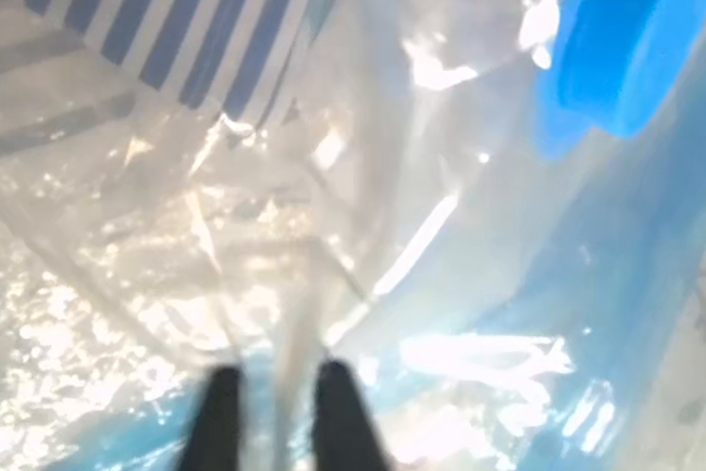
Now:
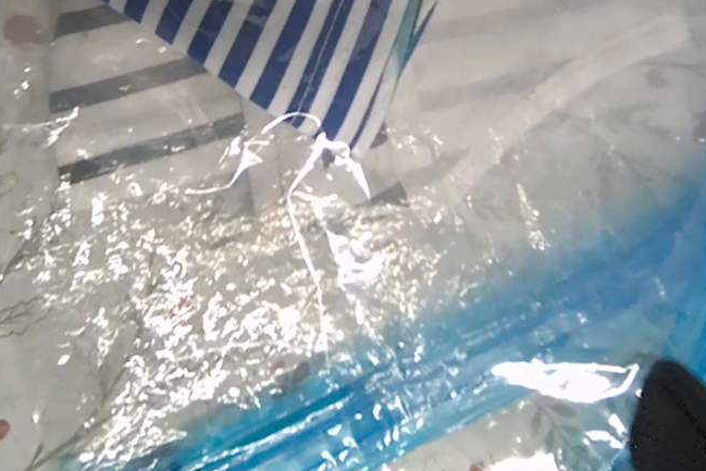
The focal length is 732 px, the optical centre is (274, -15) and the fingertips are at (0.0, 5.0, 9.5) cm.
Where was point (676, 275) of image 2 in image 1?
[603, 242]
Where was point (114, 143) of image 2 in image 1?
out of view
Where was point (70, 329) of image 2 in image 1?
out of view
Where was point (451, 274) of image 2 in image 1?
[372, 257]
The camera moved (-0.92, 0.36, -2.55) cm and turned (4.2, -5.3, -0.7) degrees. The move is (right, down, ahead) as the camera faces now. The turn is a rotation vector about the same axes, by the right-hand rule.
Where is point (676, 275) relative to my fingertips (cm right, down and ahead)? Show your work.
Match in image 1: (603, 242)
Lens distortion: small
Corrected for the turn = (603, 242) rotated by (-4.2, 5.3, 0.7) degrees = (696, 323)
Shift in y = 323 − 275 = 48 px
Pixels from centre = 323 − (-15) = 338 px
Depth = (focal length × move down − pixels from centre × move ahead) / shift = (732 × 0.36 − 338 × (-2.55)) / 48 = (263.52 − (-861.9)) / 48 = 1125.42 / 48 = 23.4 cm
Right of the camera ≈ 12.8 cm
Down from the camera ≈ 8.7 cm
From the fingertips = (right, down, depth) − fingertips = (12.8, 8.7, 23.4) − (0.0, 5.0, 9.5) = (12.8, 3.7, 13.9) cm
Between the fingers? no
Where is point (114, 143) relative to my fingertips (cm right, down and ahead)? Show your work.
Match in image 1: out of view, so can't triangulate
Estimated depth ≈ 20.1 cm
Right of the camera ≈ -4.4 cm
Down from the camera ≈ 4.1 cm
From the fingertips = (right, down, depth) − fingertips = (-4.4, 4.1, 20.1) − (0.0, 5.0, 9.5) = (-4.4, -0.9, 10.6) cm
Between the fingers? no
